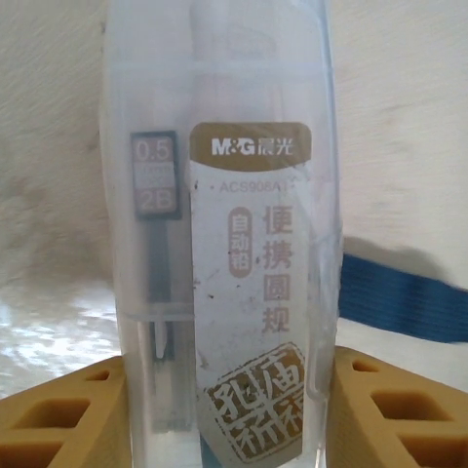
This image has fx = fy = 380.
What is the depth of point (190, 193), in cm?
7.1
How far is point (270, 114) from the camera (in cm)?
7.0
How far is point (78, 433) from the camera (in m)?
0.061
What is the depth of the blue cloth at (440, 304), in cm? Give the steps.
True size ≈ 2.5 cm
Edge pixels: (431, 339), (446, 285)
Size in the image = √((446 - 431)² + (339 - 285)²) = 56 px
Depth = focal length · true size / size in the image = 380 · 2.5 / 56 = 17.0 cm
